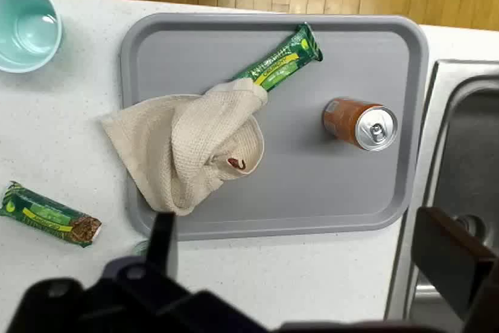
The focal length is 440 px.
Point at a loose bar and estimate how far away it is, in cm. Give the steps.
Position in the image: (43, 213)
Edge pixels: (3, 196), (94, 238)
Span in the image = √((94 − 3)² + (238 − 196)²) = 100 px
Physical span ≈ 13.0 cm
Distance from the camera = focal length × physical span / span in the image = 440 × 13.0 / 100 = 57.2 cm
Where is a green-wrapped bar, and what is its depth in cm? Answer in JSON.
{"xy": [281, 64], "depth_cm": 56.8}
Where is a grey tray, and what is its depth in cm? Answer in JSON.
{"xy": [329, 200], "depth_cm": 65.5}
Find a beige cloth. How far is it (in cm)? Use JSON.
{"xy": [196, 140], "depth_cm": 52.1}
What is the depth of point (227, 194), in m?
0.633
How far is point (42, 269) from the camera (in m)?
0.629
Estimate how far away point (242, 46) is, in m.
0.580
